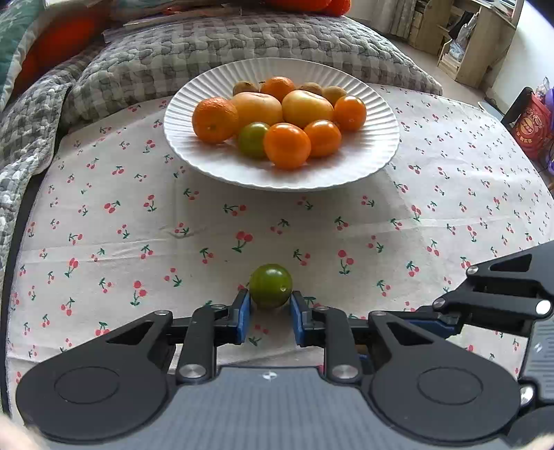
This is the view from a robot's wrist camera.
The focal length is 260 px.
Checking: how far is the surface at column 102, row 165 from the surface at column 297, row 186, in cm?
~21.1 cm
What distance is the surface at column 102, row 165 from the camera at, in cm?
~22.6 cm
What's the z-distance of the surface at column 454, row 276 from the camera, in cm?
~17.6 cm
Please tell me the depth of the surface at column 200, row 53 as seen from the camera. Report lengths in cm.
~25.7 cm
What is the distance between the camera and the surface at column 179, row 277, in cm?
~17.4 cm
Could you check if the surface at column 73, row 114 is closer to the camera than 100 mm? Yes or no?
no
